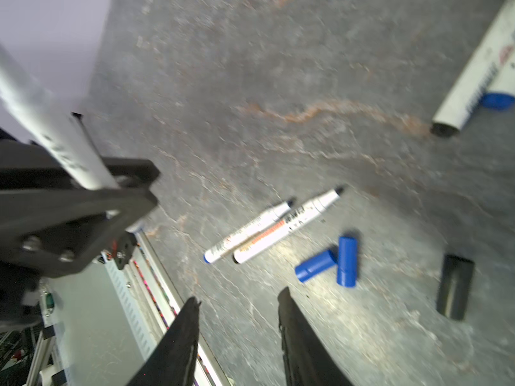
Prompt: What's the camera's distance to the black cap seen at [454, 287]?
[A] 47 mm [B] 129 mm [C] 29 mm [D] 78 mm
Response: B

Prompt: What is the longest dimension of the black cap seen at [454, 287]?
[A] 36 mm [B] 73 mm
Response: A

